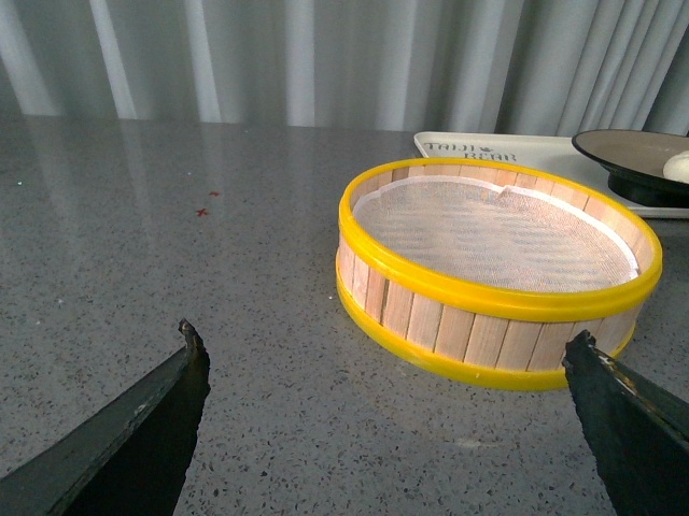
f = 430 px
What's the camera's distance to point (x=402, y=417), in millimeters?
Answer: approximately 231 millimeters
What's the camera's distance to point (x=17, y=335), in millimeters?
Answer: approximately 272 millimeters
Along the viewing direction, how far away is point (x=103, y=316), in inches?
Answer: approximately 11.5 inches
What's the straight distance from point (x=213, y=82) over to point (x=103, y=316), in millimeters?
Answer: approximately 506 millimeters
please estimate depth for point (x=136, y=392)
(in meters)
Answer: approximately 0.078 meters
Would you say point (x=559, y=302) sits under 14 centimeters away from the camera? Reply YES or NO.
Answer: NO
